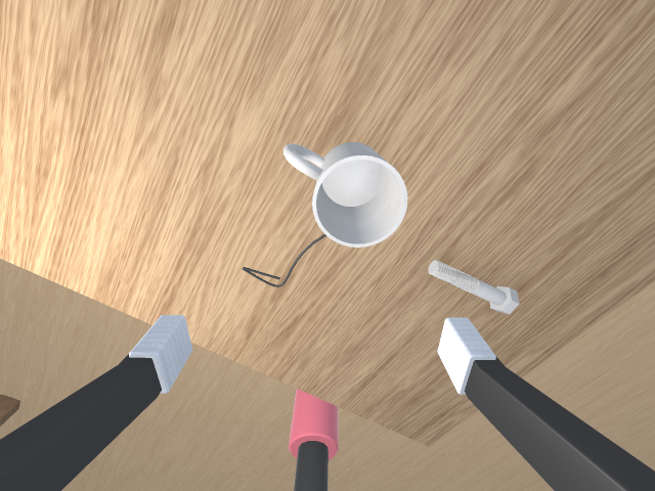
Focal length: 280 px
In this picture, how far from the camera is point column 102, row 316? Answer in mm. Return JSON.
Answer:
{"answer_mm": 1612}
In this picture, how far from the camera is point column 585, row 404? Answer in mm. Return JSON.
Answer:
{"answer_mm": 1853}
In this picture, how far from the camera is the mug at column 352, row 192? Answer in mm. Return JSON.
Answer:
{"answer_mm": 314}
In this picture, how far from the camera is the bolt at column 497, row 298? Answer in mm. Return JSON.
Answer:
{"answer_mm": 346}
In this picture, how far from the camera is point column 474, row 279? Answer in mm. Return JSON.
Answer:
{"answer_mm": 343}
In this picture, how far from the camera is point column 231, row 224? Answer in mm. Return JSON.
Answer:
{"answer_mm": 338}
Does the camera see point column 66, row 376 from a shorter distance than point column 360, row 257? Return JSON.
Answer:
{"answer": false}
